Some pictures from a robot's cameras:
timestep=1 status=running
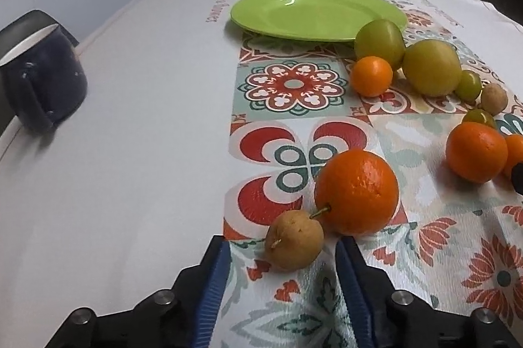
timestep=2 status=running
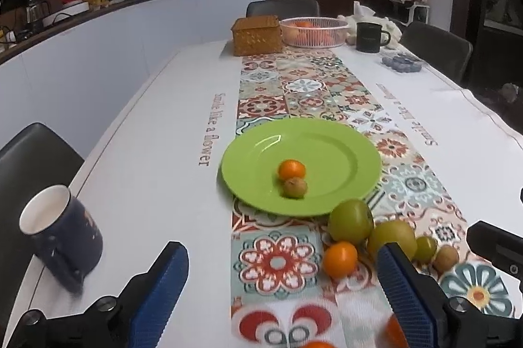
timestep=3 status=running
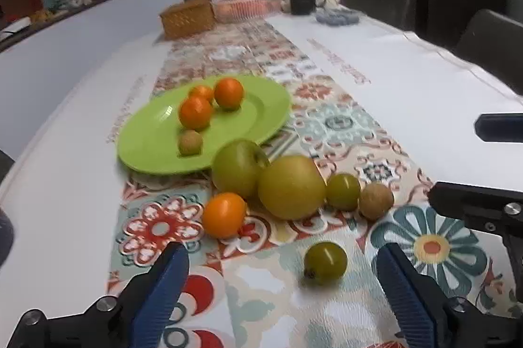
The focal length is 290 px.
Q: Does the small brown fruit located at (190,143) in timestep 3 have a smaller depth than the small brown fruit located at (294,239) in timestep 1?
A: no
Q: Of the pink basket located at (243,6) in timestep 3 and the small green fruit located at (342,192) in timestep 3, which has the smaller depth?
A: the small green fruit
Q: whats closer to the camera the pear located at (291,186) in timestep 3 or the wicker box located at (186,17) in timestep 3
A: the pear
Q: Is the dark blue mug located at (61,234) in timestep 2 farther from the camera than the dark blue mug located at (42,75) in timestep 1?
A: yes
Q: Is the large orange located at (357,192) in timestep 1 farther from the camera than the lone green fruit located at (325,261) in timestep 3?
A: no
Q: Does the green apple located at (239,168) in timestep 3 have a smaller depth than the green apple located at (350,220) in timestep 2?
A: yes
